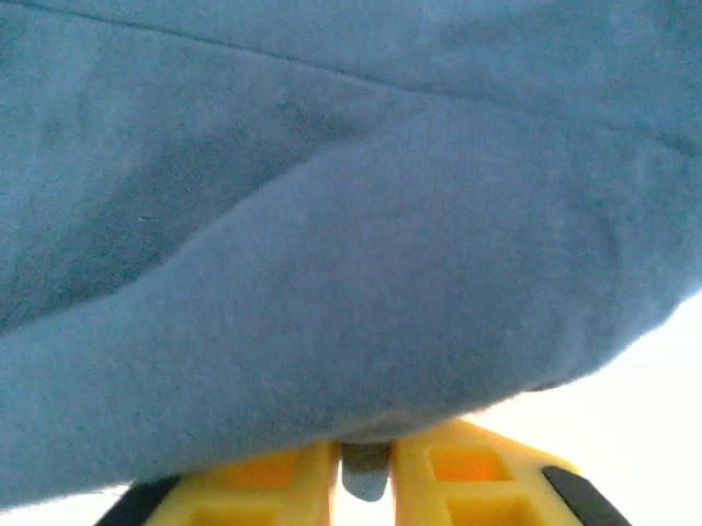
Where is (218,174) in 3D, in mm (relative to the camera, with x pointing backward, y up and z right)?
(-63, 13, -20)

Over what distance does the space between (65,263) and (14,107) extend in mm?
24

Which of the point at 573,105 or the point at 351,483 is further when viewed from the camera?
the point at 351,483

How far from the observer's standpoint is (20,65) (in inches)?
2.32

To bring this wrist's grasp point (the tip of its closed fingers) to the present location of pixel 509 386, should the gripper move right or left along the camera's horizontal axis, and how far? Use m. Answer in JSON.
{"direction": "right", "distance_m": 0.018}

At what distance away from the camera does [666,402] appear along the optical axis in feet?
0.313

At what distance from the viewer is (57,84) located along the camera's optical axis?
2.43 inches

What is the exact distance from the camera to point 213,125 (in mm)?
61

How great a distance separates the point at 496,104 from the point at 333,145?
2.3 cm

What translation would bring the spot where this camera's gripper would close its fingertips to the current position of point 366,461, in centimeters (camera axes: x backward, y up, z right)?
(1.5, -0.1, 0.1)

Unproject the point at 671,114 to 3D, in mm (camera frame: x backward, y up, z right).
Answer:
(-61, 21, 45)

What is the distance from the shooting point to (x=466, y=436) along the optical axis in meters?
0.072

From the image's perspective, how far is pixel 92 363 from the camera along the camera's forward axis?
54mm

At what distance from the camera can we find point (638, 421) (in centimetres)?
9.8

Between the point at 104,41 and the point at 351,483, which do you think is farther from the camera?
the point at 351,483

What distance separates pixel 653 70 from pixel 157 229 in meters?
0.075

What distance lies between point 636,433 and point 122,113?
12.3 cm

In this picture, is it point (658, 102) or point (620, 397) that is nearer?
point (658, 102)

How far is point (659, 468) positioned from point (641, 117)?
8.8cm

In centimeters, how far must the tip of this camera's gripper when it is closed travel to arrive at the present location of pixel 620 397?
5.8

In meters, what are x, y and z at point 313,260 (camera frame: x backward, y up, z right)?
(-0.054, 0.000, -0.005)

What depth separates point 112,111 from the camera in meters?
0.063

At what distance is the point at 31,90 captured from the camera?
0.062 m
